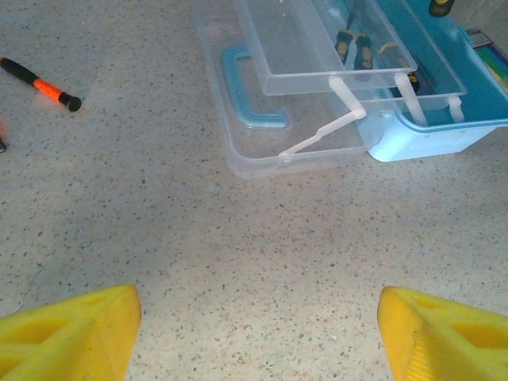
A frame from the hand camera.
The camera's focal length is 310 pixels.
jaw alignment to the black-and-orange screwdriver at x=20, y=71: Left 24.6 cm, up 3.8 cm.
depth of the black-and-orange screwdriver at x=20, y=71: 31.3 cm.
